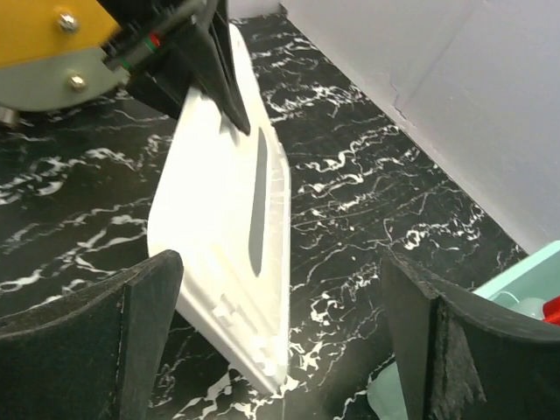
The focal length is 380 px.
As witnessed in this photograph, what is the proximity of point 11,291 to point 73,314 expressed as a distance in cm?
36.4

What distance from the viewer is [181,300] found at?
18.2cm

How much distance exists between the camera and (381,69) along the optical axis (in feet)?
2.392

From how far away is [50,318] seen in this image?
8.2 centimetres

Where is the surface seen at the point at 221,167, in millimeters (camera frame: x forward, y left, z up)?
(257, 39, 28)

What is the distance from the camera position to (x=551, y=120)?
0.540 metres

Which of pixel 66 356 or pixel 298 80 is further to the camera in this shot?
pixel 298 80

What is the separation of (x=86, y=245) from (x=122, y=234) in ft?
0.126

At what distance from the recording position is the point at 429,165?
2.196 feet

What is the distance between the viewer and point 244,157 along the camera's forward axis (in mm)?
308

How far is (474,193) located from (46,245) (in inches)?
25.27

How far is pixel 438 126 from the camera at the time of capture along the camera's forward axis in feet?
2.228

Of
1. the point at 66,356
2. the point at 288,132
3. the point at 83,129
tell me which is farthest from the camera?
the point at 288,132

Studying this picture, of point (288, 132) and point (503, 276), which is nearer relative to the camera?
point (503, 276)

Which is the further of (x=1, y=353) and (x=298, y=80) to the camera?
(x=298, y=80)

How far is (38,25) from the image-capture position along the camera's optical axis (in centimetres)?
40.3

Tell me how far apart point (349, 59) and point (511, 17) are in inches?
12.17

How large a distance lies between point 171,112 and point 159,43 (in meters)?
0.051

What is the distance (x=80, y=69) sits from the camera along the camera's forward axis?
47.5 centimetres

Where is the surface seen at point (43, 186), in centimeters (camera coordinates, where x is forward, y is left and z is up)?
(44.8, 27.2, 2.7)

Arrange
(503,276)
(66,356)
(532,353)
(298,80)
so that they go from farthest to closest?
1. (298,80)
2. (503,276)
3. (66,356)
4. (532,353)

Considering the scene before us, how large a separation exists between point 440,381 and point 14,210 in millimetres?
469

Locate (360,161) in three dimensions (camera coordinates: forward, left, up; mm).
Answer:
(626, -135, 81)
